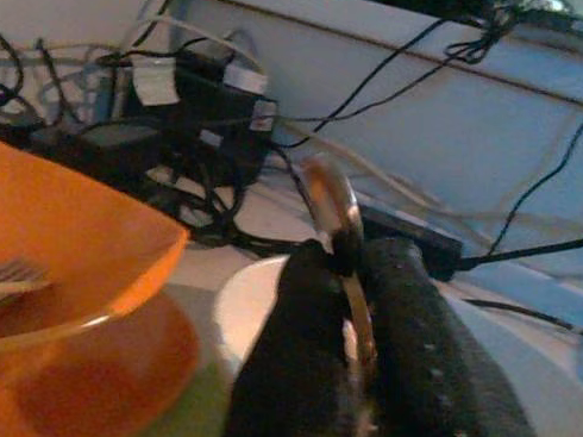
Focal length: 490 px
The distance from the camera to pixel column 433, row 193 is 50.4 centimeters.
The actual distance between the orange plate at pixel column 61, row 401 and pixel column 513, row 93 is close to 43.9 centimeters.
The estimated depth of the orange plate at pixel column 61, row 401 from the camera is 19.2 centimeters.
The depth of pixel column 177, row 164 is 50.7 centimeters.
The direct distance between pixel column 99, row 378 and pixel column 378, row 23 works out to 44.5 centimeters.
